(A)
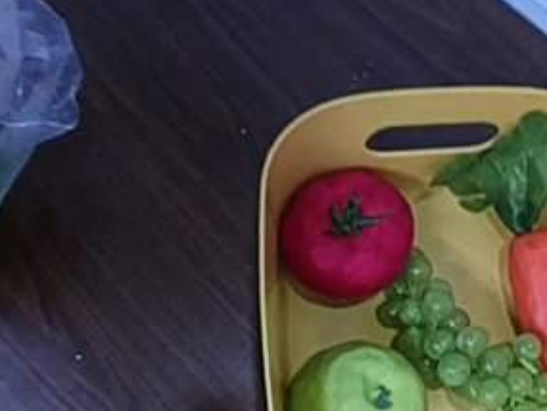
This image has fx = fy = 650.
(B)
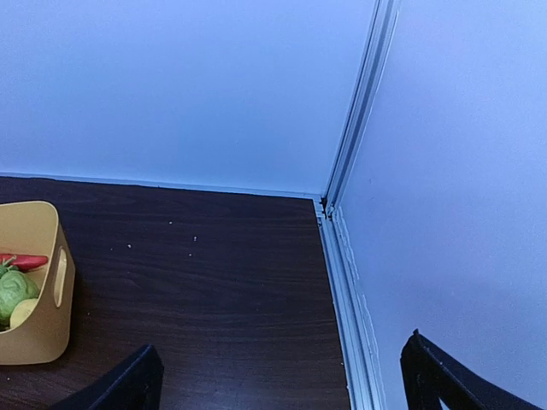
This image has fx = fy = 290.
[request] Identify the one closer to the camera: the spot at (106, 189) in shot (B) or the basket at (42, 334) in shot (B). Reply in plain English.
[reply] That's the basket at (42, 334) in shot (B).
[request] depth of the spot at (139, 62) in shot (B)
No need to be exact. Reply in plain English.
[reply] That's 43 centimeters.
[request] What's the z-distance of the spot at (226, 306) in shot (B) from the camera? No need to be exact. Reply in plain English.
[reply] I'd say 38 centimeters.
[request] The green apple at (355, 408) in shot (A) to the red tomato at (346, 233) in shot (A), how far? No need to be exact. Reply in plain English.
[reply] Close to 10 centimeters.
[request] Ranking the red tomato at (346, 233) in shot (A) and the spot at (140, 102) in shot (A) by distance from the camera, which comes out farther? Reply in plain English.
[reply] It would be the spot at (140, 102) in shot (A).
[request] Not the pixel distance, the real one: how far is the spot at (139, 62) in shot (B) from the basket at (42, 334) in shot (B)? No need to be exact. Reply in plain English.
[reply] About 44 centimeters, straight-line.
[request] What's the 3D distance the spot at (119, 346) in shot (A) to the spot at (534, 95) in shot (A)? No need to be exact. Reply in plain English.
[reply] Somewhere around 29 centimeters.
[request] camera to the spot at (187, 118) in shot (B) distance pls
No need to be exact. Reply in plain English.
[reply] 50 centimeters or so.
